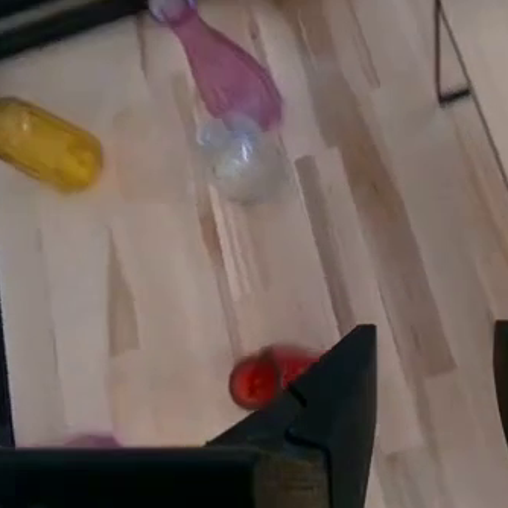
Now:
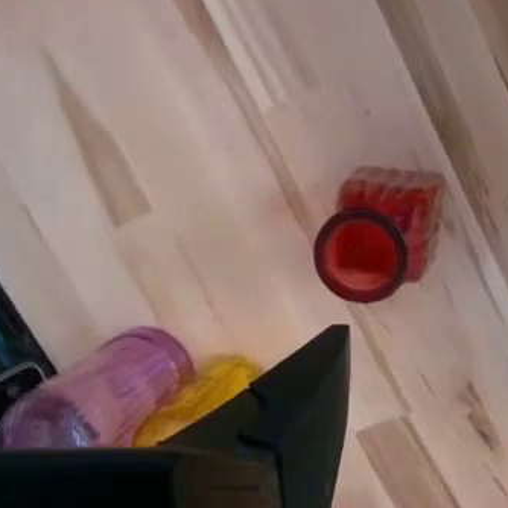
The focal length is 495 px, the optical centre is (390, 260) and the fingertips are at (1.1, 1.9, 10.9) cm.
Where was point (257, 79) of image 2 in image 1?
[236, 281]
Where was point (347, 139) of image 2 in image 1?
[281, 321]
